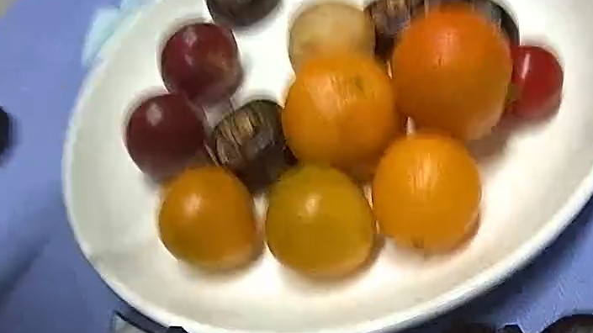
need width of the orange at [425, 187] 1.4 inches
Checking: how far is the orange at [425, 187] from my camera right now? 6.2 inches
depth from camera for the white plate 6.7 inches
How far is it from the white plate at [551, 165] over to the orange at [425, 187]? 2.0 inches
